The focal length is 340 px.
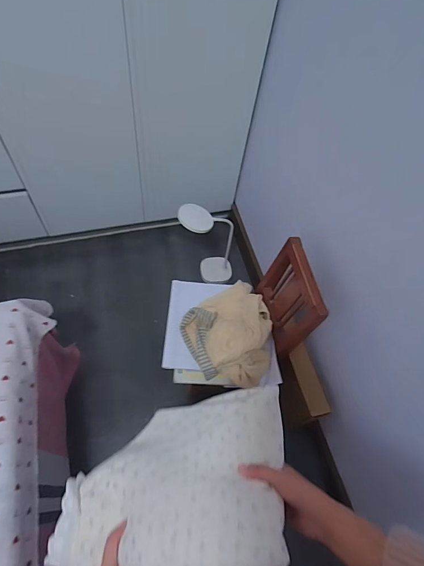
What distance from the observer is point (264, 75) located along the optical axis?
109.5cm

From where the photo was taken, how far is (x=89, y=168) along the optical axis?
135.8cm

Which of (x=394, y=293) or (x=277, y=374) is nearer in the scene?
(x=394, y=293)

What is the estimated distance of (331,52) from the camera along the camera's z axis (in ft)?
2.622

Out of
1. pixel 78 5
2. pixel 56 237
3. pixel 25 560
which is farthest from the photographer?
pixel 56 237

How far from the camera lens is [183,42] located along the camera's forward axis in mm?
1304

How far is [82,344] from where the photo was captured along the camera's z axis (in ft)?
4.754

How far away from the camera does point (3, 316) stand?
87.8 centimetres

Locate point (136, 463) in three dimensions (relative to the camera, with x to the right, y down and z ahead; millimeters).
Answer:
(-112, 264, 505)

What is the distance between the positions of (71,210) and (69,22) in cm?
69.9

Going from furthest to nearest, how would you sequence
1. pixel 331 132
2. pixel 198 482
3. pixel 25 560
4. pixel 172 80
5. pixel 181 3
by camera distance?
pixel 172 80, pixel 181 3, pixel 331 132, pixel 25 560, pixel 198 482

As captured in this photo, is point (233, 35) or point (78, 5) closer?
point (78, 5)

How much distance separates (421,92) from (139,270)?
3.794 feet

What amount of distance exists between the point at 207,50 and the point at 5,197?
101.1cm

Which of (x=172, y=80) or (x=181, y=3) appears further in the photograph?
(x=172, y=80)

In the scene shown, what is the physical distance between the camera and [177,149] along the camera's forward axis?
1578 mm

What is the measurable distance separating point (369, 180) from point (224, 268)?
34.95 inches

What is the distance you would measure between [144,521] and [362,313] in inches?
24.95

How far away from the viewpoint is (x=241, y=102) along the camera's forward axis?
144.4cm

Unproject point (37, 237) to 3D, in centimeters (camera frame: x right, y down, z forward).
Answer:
(-81.2, -21.1, 156.1)

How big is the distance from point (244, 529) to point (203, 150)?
1.488 meters

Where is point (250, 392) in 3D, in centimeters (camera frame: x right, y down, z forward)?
(6.5, 18.7, 59.8)

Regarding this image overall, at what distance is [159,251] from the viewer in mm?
1571
